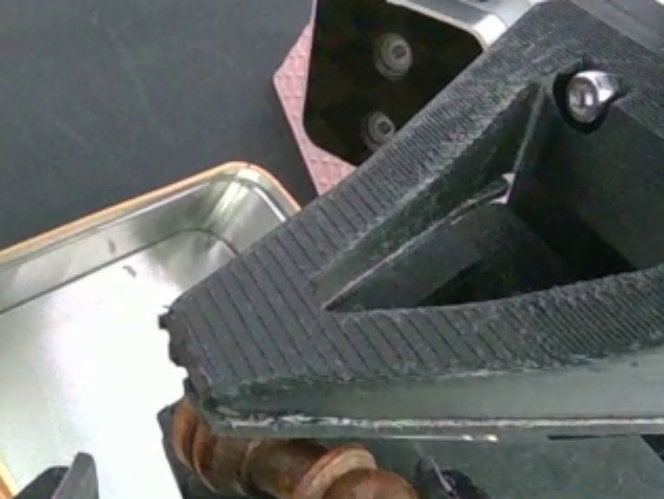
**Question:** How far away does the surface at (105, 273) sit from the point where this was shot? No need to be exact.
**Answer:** About 37 cm

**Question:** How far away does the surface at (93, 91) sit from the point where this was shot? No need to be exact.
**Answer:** About 44 cm

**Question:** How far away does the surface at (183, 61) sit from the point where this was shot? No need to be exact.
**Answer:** About 49 cm

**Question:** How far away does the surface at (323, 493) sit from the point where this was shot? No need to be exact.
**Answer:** About 9 cm

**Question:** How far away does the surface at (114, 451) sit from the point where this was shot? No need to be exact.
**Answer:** About 32 cm

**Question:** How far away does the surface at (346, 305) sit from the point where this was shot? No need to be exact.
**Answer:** About 10 cm

